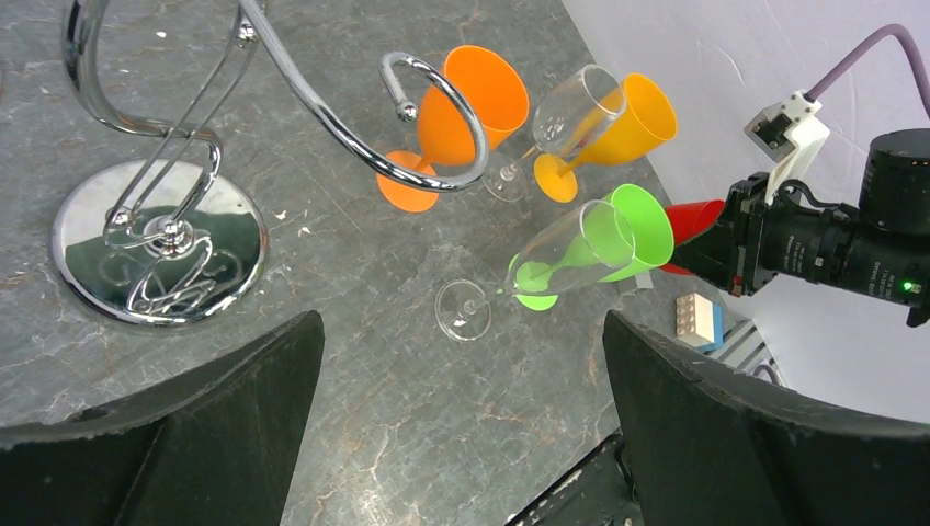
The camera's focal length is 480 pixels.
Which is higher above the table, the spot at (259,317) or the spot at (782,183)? spot at (782,183)
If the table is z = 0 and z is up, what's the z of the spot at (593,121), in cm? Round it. 16
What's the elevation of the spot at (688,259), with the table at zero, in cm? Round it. 16
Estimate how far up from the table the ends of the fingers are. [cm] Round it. 29
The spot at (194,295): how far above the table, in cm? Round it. 2
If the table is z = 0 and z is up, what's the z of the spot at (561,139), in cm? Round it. 12
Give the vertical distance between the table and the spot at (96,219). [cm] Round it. 2
